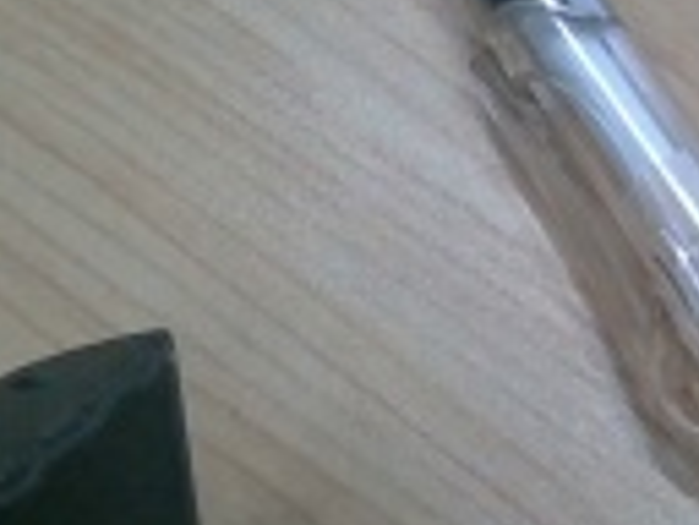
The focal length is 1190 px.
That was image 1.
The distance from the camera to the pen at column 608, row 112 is 105 millimeters.
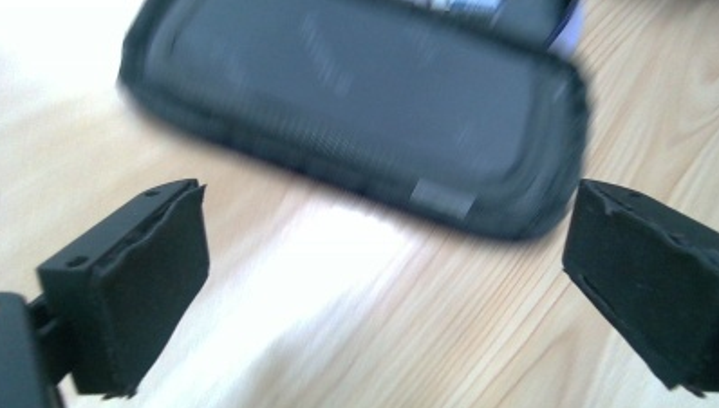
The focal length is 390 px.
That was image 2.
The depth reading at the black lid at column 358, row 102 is 179 millimeters.
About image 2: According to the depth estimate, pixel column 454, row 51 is 190 millimeters from the camera.
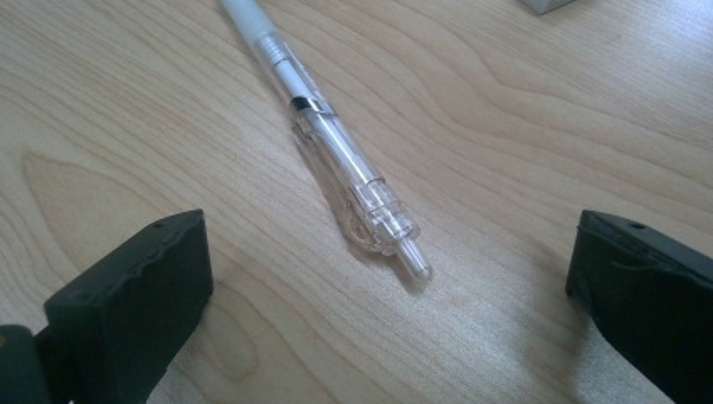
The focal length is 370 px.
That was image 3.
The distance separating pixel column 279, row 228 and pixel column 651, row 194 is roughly 111 millimeters.
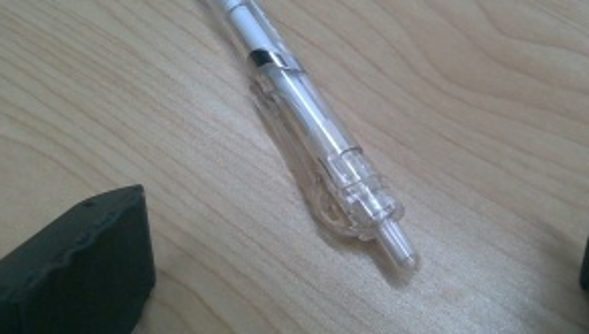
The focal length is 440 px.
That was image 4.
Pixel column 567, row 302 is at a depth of 89 millimeters.
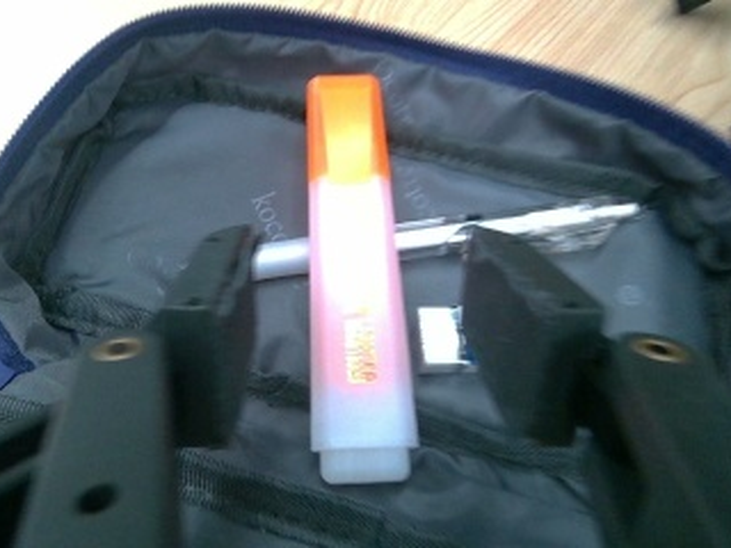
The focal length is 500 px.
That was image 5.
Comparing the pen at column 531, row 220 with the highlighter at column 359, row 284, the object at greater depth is the pen.
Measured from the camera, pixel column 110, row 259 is 151 millimeters away.
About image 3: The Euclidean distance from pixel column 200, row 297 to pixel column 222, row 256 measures 20 millimeters.
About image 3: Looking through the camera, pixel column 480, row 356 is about 89 millimeters away.
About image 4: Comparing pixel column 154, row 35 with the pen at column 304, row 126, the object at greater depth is pixel column 154, row 35.
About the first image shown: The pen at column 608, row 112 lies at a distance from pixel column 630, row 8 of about 22 millimeters.
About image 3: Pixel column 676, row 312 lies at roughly 61 millimeters from the camera.
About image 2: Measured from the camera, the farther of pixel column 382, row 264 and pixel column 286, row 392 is pixel column 382, row 264.
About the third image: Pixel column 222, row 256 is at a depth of 101 millimeters.
